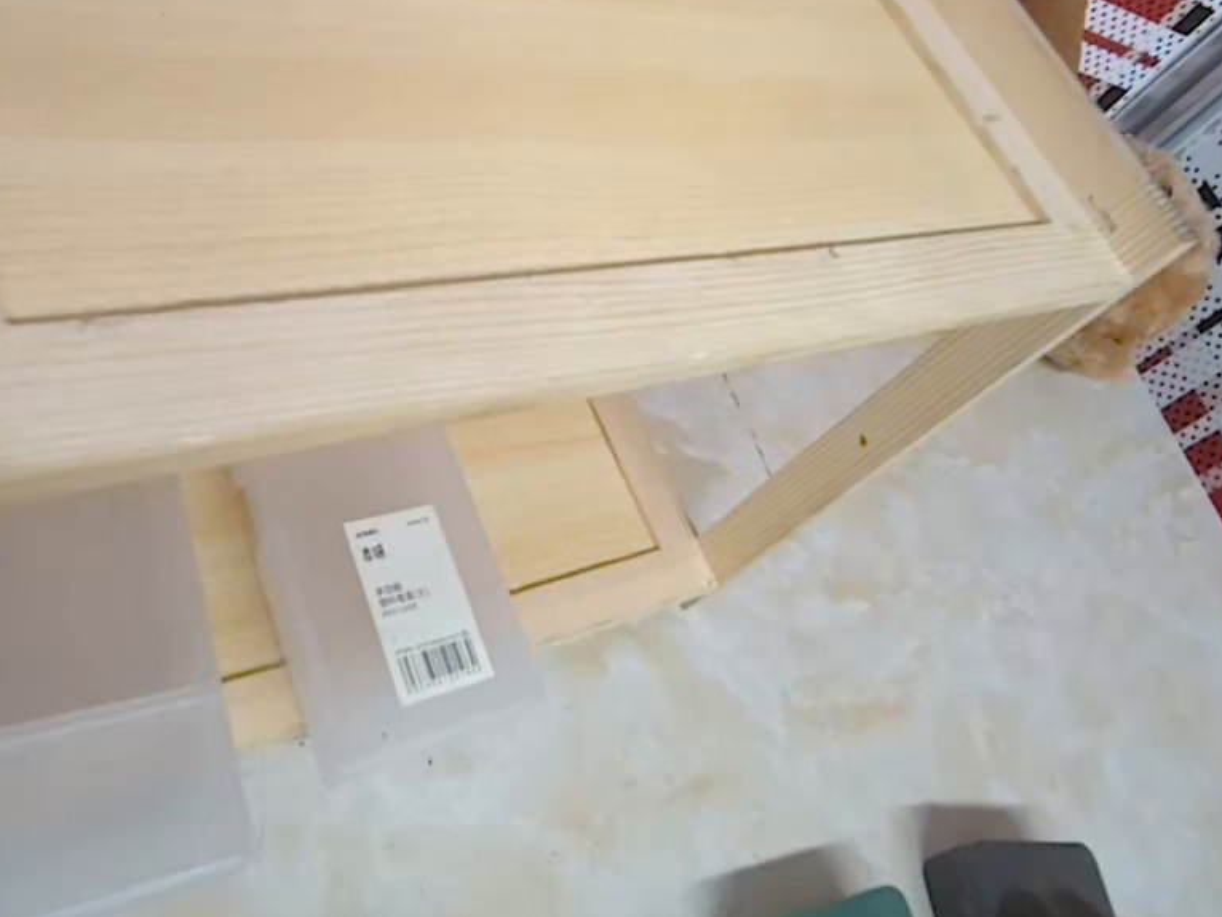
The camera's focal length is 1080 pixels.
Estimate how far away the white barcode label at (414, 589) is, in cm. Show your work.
Real span ~ 5.4 cm
Edges: (391, 514), (447, 692)
Span in the image = sqrt((447 - 391)**2 + (692 - 514)**2) = 187 px
Distance = focal length * real span / span in the image = 1080 * 5.4 / 187 = 31.2 cm
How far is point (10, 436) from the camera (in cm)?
13.0
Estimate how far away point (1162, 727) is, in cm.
54.1
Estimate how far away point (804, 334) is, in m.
0.21
